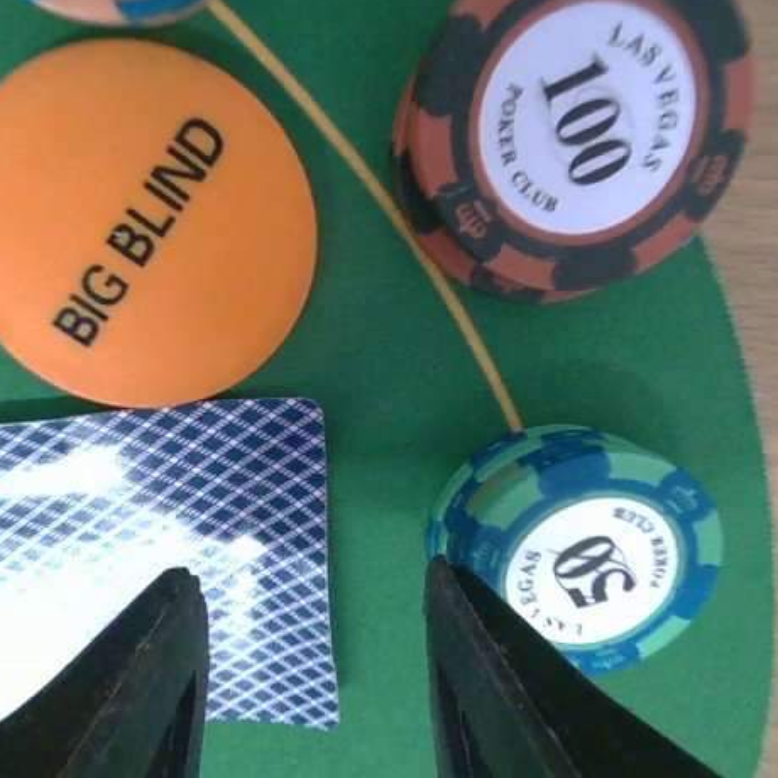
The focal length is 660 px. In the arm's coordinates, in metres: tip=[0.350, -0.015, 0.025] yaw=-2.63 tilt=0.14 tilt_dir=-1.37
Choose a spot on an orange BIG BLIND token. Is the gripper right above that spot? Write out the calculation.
Orange BIG BLIND token: pixel (132, 229)
Spot straight below the gripper: (313, 549)
Offset right in the picture ≈ -0.023 m
Offset up in the picture ≈ 0.052 m
Picture right, in the arm's axes = (cos(yaw), sin(yaw)) = (cos(-2.63), sin(-2.63)) = (-0.872, -0.490)
Picture up, in the arm's axes = (-sin(yaw), cos(yaw)) = (0.490, -0.872)
Move = offset right × picture right + offset up × picture up = -0.023 × (-0.872, -0.490) + 0.052 × (0.490, -0.872) = (0.046, -0.034) m
Target = tip + move = (0.350, -0.015) + (0.046, -0.034) = (0.396, -0.049) m
Distance to move = √(0.046² + (-0.034)²) = 0.057 m
Lined up (within 0.02 m)? 0.057 ≥ 0.02, so no
